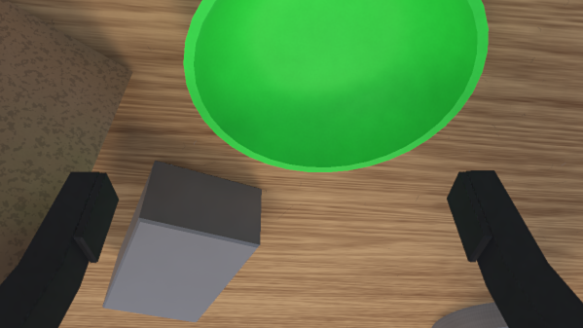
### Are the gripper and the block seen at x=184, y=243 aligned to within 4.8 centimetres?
no

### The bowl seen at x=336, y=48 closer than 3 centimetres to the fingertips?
no

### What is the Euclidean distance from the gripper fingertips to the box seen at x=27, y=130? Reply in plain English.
The gap from the gripper tips to the box seen at x=27, y=130 is around 7.2 centimetres.

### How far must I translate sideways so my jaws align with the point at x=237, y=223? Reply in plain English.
The left-right offset of the point at x=237, y=223 with respect to the end effector is 2.0 centimetres left.

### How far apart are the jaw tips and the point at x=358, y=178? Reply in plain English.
Distance from the claw tips to the point at x=358, y=178 is estimated at 10.6 centimetres.

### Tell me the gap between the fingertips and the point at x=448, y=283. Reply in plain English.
The point at x=448, y=283 lies roughly 23.2 centimetres from the fingertips.

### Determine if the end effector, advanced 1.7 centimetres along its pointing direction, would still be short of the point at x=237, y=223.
yes

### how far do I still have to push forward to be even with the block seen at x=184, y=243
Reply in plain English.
Ignoring sideways offset, the block seen at x=184, y=243 is ahead of the fingertips along the approach axis by 2.8 centimetres.

